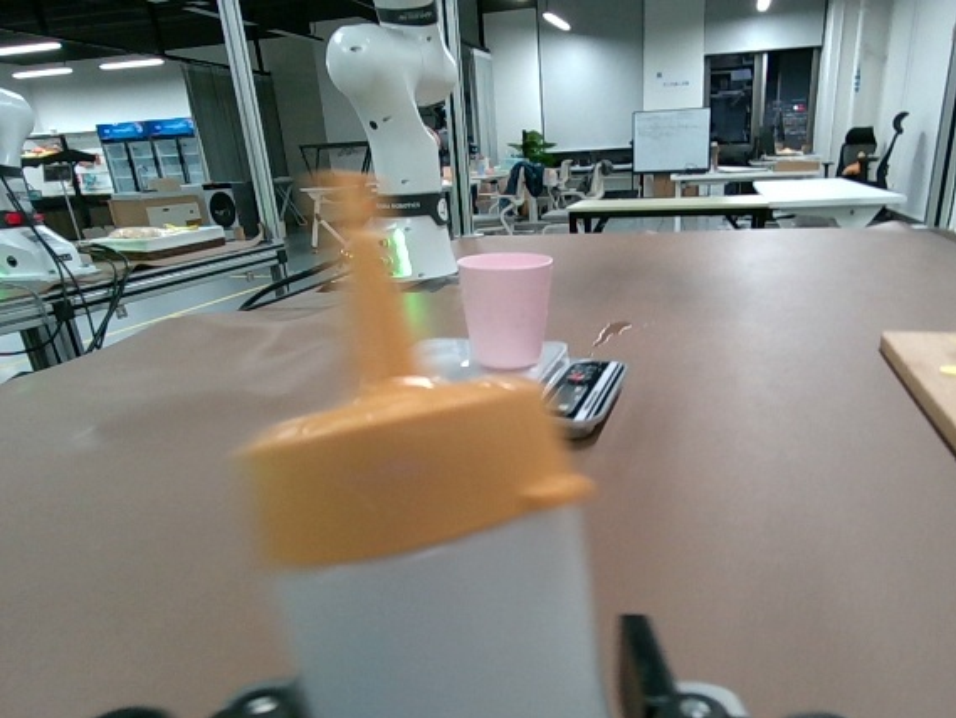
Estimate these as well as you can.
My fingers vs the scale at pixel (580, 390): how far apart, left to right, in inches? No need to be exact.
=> 2in to the right
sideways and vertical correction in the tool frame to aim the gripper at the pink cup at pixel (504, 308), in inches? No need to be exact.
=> 1in to the left, 4in up
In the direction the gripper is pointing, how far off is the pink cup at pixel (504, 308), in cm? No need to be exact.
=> around 35cm
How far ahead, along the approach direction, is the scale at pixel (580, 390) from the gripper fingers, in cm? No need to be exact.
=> around 36cm
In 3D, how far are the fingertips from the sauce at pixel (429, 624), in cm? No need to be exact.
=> around 6cm
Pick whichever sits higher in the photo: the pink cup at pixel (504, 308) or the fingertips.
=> the pink cup at pixel (504, 308)
